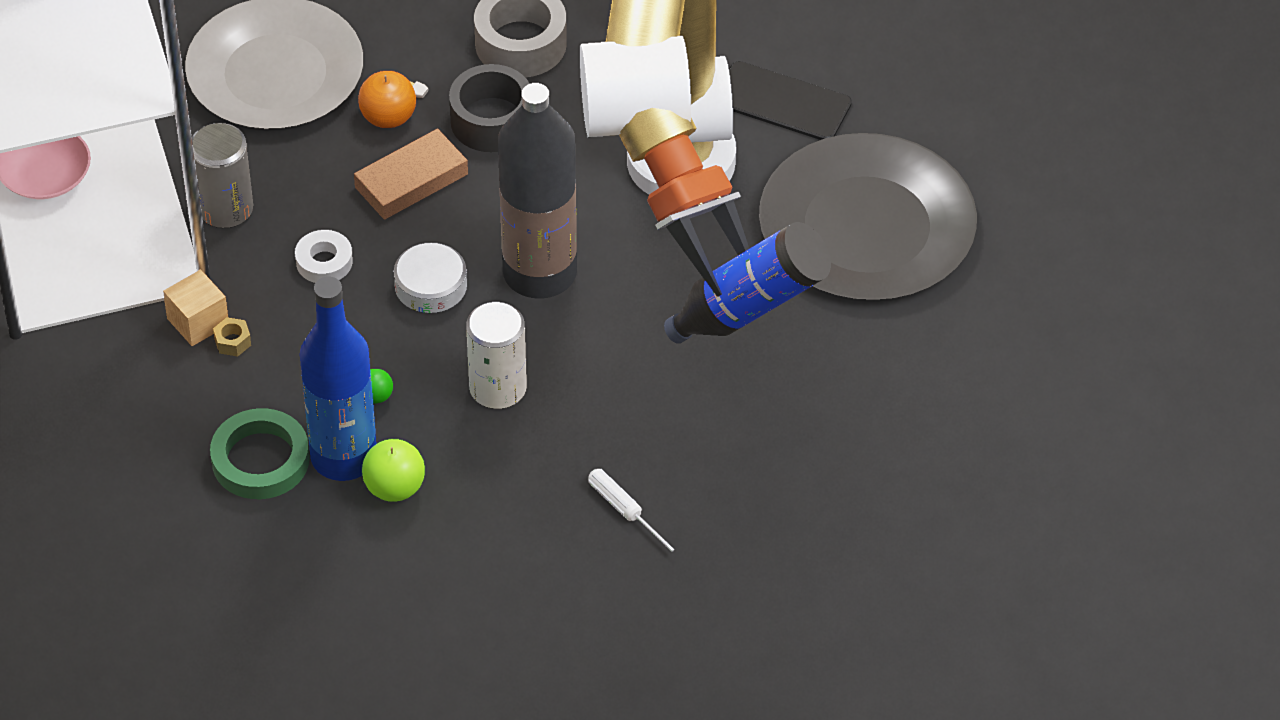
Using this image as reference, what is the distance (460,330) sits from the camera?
14.758 ft

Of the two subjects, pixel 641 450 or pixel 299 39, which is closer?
pixel 641 450

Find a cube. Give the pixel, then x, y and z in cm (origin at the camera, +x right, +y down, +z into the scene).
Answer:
(195, 307), at (-51.4, -6.1, 445.1)

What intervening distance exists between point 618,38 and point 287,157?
28.08 inches

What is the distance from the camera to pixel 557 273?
450.1 cm

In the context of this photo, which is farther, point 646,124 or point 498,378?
point 498,378

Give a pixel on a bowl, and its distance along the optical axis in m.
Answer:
(45,168), 4.637 m

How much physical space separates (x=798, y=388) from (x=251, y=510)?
645mm

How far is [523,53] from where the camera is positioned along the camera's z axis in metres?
4.71

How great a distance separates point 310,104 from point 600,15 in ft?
1.27

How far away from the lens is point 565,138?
171.35 inches

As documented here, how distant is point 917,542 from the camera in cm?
431.4

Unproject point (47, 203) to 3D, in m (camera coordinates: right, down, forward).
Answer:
(-0.709, -0.187, 4.609)

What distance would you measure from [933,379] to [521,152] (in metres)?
0.55

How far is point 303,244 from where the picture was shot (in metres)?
4.55

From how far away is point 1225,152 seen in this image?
467.3 cm

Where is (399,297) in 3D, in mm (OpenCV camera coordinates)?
(-282, -73, 4517)

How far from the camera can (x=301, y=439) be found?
4370 mm

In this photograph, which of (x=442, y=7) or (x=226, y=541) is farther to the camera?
(x=442, y=7)
